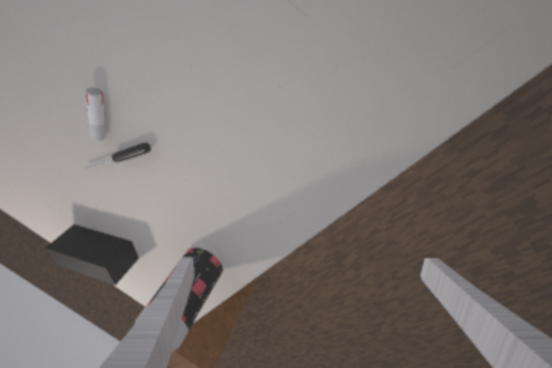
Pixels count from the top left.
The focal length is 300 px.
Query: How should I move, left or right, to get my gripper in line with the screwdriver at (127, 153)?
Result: left
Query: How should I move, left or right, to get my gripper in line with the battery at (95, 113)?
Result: left
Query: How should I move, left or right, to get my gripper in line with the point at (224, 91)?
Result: left
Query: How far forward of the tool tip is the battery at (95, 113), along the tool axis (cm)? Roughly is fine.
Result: 29 cm
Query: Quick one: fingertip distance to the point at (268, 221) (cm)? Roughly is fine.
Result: 29 cm
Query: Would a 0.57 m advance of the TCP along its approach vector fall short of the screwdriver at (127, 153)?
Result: no
